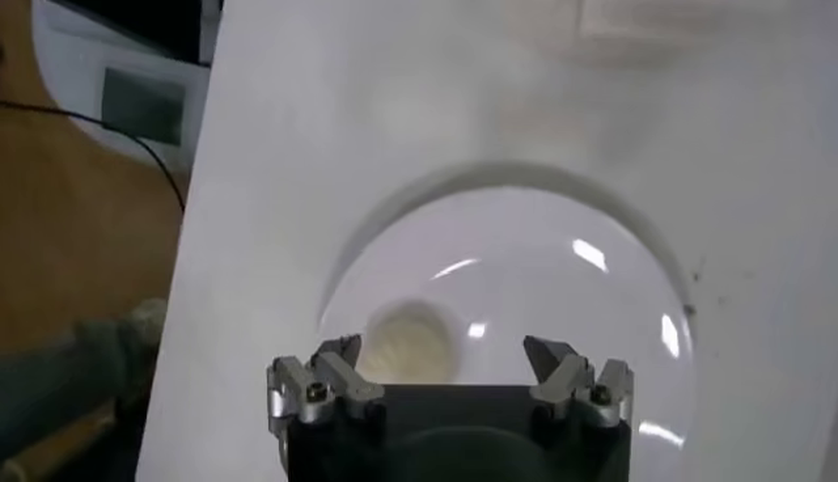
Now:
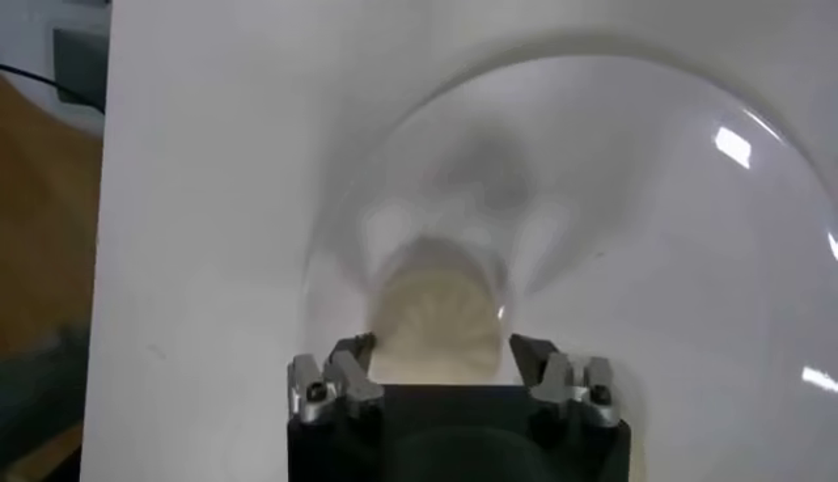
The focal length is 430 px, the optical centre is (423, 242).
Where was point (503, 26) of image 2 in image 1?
[470, 153]
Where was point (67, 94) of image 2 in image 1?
[109, 123]
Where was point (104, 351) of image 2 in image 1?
[167, 358]
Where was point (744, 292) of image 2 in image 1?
[625, 349]
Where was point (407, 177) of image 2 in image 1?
[396, 254]
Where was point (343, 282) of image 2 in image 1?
[346, 322]
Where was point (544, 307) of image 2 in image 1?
[485, 349]
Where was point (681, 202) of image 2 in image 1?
[584, 283]
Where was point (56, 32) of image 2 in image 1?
[108, 70]
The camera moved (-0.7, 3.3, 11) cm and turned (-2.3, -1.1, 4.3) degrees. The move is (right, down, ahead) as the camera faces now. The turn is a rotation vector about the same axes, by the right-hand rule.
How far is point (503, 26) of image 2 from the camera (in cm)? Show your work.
In image 1: (470, 153)
Lens distortion: small
Without the rotation = (470, 153) rotated by (2.3, 1.1, -4.3) degrees = (471, 131)
Parallax in y = 131 - 26 = 105 px
Pixels from centre = 131 - 242 = -111 px
Depth = (focal length * move down - pixels from centre * move ahead) / parallax = (430 * 3.3 - (-111) * 11) / 105 = (1419 - (-1221)) / 105 = 2640 / 105 = 25.1 cm
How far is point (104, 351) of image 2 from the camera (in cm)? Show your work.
In image 1: (167, 358)
Lens distortion: small
Without the rotation = (167, 358) rotated by (2.3, 1.1, -4.3) degrees = (189, 357)
Parallax in x = 189 - 104 = 85 px
Pixels from centre = 189 - 423 = -234 px
Depth = (focal length * move right - pixels from centre * move ahead) / parallax = (430 * (-0.7) - (-234) * 11) / 85 = (-301 - (-2574)) / 85 = 2273 / 85 = 26.7 cm
